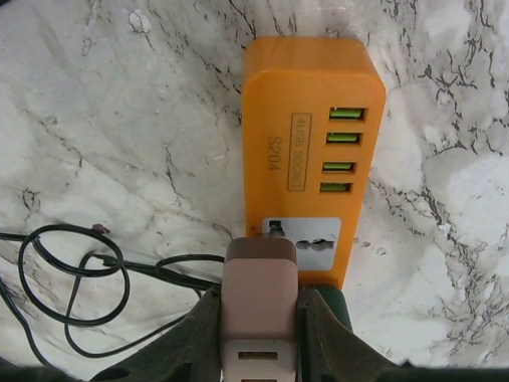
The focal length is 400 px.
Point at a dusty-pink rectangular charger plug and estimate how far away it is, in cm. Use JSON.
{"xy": [259, 287], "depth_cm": 13.3}
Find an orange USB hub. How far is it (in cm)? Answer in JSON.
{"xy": [313, 90], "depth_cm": 12.9}
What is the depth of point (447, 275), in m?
0.254
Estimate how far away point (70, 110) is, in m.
0.158
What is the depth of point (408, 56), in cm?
15.4
